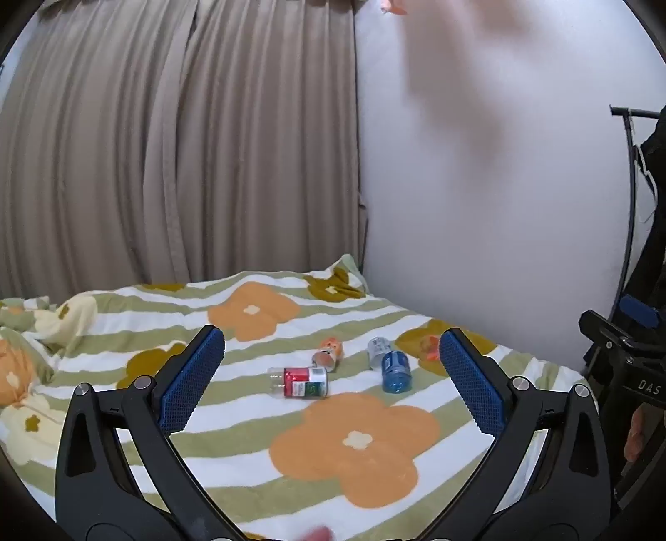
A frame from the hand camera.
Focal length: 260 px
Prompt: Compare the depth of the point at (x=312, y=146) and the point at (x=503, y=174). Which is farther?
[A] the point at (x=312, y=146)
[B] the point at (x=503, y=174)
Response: [A] the point at (x=312, y=146)

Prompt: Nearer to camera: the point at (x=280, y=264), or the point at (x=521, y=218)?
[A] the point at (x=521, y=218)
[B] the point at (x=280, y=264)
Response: [A] the point at (x=521, y=218)

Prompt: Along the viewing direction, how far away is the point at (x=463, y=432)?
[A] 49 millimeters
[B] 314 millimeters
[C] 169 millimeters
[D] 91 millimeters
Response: [B] 314 millimeters

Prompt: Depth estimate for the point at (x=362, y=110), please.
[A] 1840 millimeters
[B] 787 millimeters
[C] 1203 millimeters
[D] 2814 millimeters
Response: [C] 1203 millimeters

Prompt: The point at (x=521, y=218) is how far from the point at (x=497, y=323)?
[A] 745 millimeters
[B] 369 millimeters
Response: [B] 369 millimeters

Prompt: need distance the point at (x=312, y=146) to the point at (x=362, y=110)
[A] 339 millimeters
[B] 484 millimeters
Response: [A] 339 millimeters

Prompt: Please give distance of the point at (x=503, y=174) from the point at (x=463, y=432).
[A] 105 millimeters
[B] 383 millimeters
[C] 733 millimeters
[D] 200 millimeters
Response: [C] 733 millimeters

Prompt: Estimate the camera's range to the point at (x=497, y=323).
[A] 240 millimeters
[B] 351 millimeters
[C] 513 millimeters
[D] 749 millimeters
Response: [D] 749 millimeters

